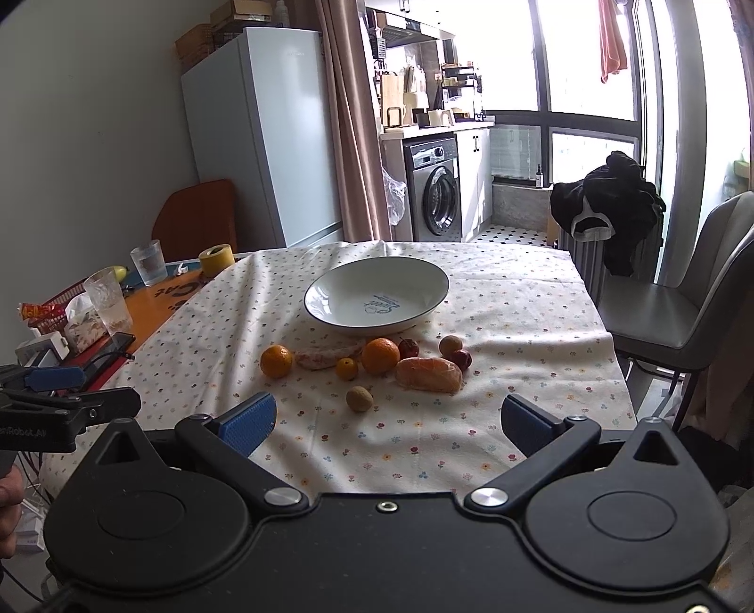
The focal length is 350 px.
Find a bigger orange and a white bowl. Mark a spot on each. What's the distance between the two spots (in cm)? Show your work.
Bigger orange: pixel (381, 354), depth ≈ 37.5 cm
White bowl: pixel (372, 296), depth ≈ 53.4 cm
Gap across the image ≈ 6.9 cm
Depth gap = 53.4 - 37.5 = 15.9 cm
Distance = √(gap across the image² + depth gap²) = √(6.9² + 15.9²) = 17.3 cm
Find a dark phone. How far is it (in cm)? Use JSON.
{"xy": [121, 341], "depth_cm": 50.2}
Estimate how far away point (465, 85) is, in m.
2.370
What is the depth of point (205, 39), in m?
0.922
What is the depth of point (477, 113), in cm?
241.8
